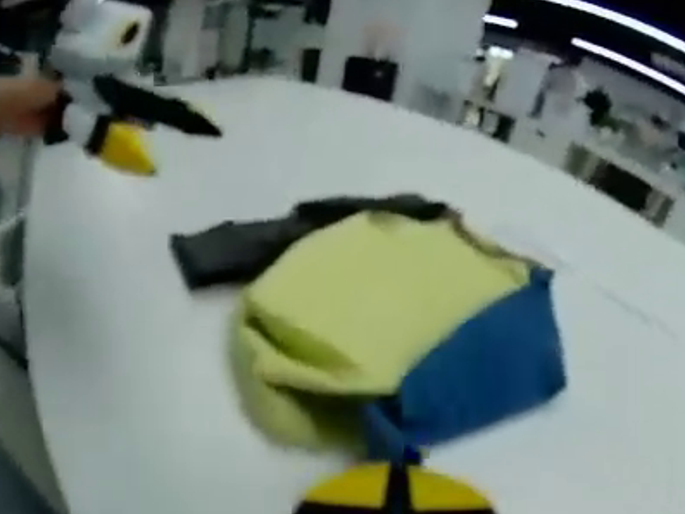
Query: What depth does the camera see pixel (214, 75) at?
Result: 515.8 cm
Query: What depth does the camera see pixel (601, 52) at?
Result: 403.2 cm
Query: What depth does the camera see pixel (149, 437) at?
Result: 18.9 cm
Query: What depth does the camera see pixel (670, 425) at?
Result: 21.1 cm
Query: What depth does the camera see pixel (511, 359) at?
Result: 25.6 cm
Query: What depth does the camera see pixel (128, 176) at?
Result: 52.1 cm
